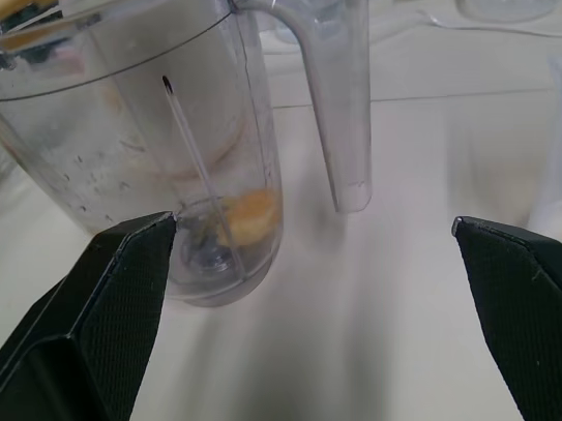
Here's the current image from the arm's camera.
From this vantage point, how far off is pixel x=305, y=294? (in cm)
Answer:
23.9 cm.
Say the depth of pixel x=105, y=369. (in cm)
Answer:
6.4 cm.
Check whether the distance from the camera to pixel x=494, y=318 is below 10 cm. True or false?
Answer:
True.
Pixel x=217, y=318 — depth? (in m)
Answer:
0.240 m.
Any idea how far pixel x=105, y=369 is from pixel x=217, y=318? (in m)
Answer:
0.180 m.
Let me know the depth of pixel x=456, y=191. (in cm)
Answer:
27.5 cm.
